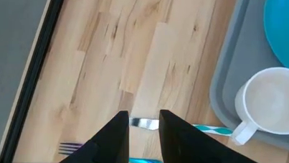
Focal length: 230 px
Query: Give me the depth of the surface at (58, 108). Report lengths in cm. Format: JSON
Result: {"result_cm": 47.4}
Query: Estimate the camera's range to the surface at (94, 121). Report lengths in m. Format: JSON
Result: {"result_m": 0.454}
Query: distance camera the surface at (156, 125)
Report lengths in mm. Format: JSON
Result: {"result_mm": 425}
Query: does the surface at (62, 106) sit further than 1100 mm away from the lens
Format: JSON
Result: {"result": false}
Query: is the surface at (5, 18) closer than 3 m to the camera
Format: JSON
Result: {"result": true}
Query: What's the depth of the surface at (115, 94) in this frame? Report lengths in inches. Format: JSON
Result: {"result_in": 17.9}
